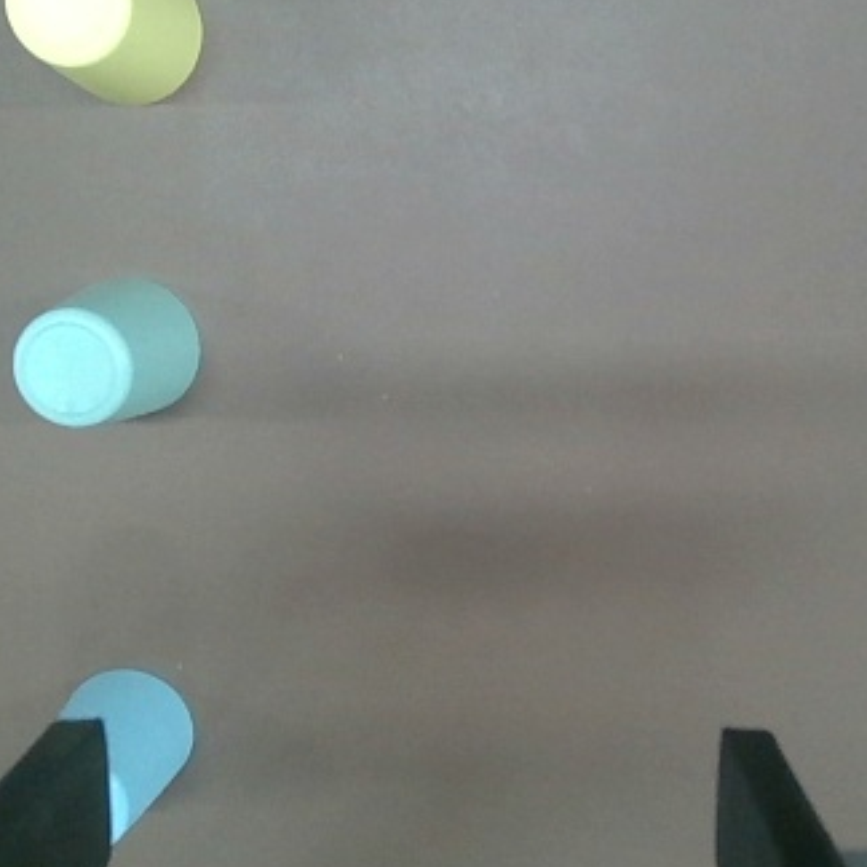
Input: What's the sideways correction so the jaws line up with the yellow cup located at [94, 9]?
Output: left 16.1 centimetres
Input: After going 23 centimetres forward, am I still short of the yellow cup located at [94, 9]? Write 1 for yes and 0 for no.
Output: 1
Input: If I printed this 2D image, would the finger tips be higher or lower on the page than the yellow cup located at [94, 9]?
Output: lower
